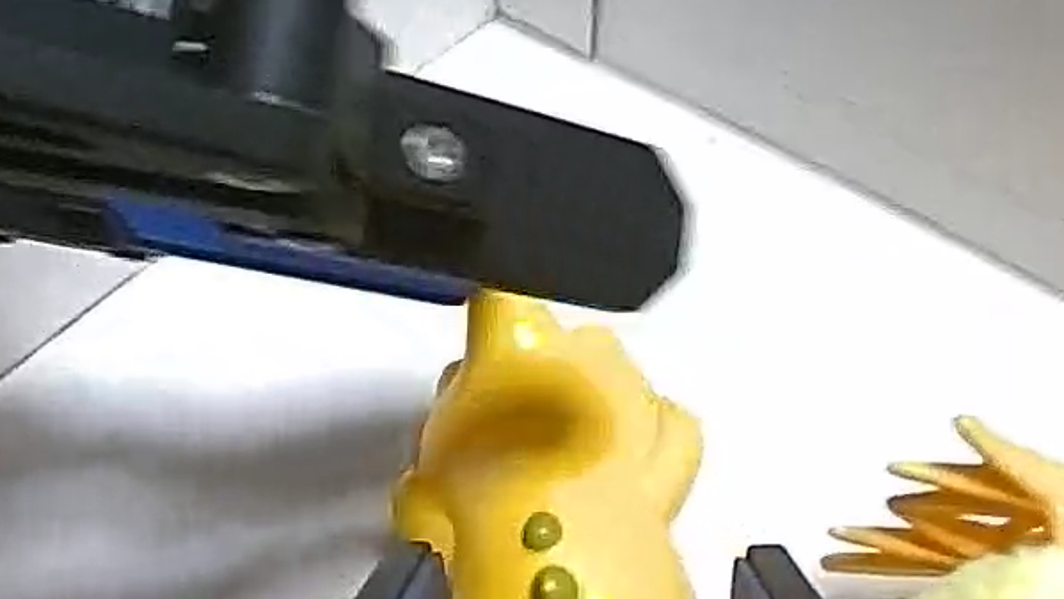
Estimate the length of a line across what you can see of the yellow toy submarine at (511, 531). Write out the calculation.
True span: about 3.4 cm
Edge pixels: (393, 531), (673, 533)
Span in the image = sqrt((673 - 393)^2 + (533 - 531)^2) = 280 px
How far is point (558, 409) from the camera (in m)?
0.150
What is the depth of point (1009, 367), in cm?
23.3
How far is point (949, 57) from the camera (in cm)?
23.3
